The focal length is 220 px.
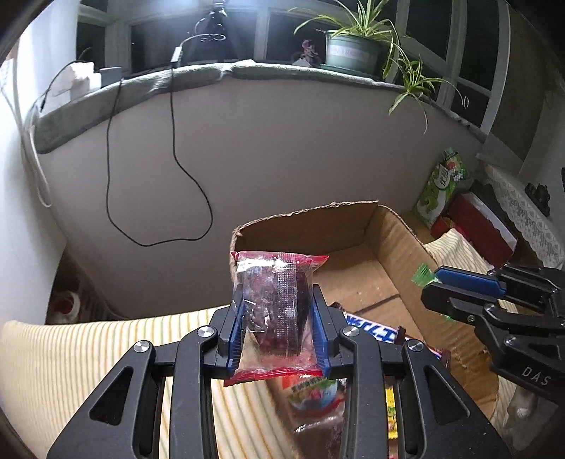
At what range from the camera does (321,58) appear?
31.96 inches

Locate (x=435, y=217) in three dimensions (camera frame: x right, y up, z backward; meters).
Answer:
(0.595, 0.064, -0.667)

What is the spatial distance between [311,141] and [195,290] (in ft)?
1.75

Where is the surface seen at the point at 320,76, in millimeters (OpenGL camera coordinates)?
(81, 307, -335)

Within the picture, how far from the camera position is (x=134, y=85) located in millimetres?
239

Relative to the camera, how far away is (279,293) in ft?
0.30

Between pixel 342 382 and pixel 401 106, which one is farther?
pixel 401 106

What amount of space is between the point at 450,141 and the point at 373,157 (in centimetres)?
38.9

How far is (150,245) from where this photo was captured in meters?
0.46

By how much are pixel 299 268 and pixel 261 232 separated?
4.04 inches

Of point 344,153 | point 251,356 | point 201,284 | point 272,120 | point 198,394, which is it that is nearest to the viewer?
point 198,394

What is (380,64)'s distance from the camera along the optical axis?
1.178ft

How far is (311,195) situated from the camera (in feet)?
1.78

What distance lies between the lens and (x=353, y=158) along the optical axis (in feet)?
1.64

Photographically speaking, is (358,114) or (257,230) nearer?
(257,230)

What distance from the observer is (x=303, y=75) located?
1.071ft

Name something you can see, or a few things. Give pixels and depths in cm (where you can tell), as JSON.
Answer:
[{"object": "cardboard box", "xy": [353, 226], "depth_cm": 23.6}, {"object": "window ledge", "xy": [198, 76]}]

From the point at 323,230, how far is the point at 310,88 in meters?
0.31
